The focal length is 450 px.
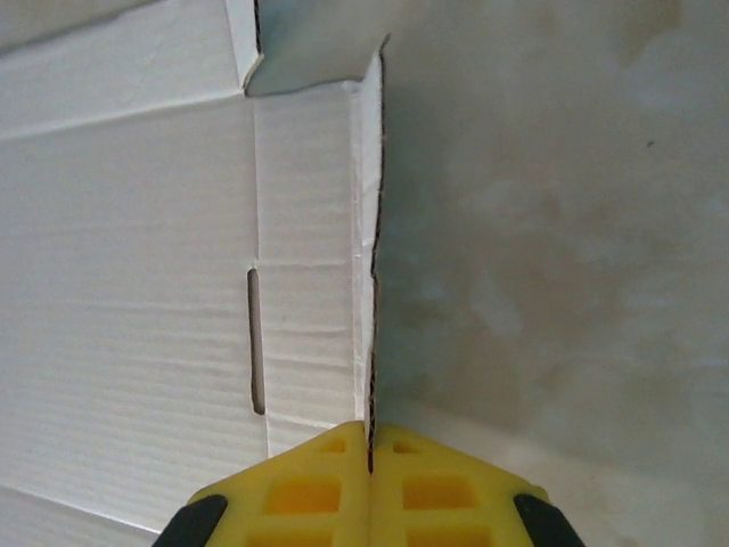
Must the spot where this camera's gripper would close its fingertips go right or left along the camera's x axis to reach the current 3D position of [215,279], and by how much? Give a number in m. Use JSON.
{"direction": "left", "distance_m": 0.042}

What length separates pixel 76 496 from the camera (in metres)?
0.157

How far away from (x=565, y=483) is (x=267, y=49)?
122 mm

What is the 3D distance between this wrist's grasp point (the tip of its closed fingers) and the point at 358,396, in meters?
0.018

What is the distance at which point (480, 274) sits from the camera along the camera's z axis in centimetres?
9.7

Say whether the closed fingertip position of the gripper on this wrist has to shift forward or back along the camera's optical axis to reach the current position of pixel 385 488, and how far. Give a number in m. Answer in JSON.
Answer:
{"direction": "back", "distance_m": 0.028}

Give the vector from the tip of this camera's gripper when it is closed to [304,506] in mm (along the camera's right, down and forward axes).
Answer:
(-10, 2, -21)

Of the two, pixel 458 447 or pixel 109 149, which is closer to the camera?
pixel 458 447

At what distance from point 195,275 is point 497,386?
8.6 centimetres

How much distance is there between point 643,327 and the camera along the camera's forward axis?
0.086 metres

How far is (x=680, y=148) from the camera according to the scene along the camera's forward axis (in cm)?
8.1

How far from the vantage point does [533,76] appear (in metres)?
0.089

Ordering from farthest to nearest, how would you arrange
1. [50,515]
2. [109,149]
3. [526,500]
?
[50,515] > [109,149] > [526,500]

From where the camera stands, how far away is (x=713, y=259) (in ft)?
0.264

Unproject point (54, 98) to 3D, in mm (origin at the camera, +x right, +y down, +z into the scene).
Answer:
(-101, -58, 144)

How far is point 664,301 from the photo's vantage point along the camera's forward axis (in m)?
0.084

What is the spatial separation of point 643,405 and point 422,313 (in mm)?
47

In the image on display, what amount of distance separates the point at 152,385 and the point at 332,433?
3.18 inches

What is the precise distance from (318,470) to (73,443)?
0.425 feet

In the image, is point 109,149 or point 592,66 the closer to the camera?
point 592,66

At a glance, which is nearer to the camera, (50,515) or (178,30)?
(178,30)

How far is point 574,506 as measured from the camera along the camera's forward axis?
3.67 inches

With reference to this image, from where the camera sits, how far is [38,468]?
165mm

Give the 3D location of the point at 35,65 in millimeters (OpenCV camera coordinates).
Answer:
(-108, -70, 146)

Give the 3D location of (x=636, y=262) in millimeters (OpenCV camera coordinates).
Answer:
(52, -3, 85)

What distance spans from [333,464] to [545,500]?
32 mm

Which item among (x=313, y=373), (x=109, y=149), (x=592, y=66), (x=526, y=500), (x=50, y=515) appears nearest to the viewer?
(x=526, y=500)
